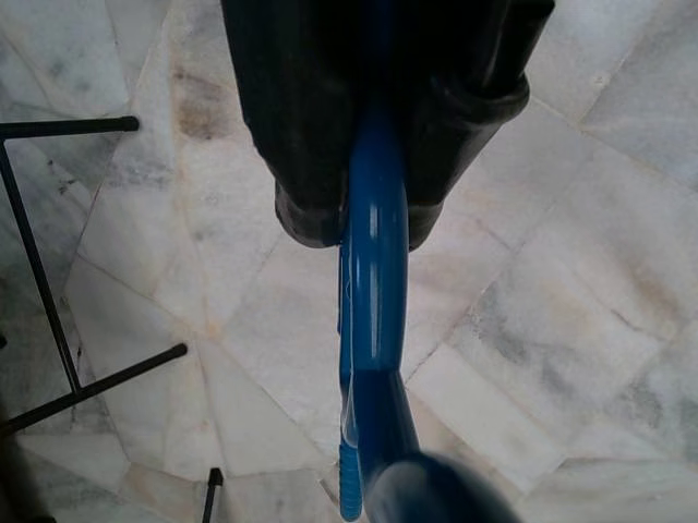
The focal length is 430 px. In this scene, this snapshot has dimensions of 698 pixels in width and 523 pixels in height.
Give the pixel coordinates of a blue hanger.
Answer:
(373, 327)

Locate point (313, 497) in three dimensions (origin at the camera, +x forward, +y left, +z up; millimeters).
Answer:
(883, 75, -477)

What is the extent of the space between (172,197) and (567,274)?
65.4cm

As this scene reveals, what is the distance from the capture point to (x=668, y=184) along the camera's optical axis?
600 millimetres

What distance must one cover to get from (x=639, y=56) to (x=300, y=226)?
66.5 cm

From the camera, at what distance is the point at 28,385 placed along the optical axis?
937 mm

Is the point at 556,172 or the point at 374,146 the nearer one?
the point at 374,146

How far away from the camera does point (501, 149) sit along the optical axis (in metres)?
0.62

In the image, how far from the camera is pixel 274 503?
2.978 ft

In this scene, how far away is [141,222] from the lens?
0.79 metres

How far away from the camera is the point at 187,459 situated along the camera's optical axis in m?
0.92

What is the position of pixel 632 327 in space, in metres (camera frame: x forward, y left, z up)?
(0.665, -0.432, -0.098)

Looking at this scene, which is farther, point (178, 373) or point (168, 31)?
point (178, 373)

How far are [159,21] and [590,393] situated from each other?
89.9 cm

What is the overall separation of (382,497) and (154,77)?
77.9cm

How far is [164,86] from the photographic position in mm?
694

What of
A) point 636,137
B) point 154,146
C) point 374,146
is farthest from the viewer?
point 154,146

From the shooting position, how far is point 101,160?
763 millimetres
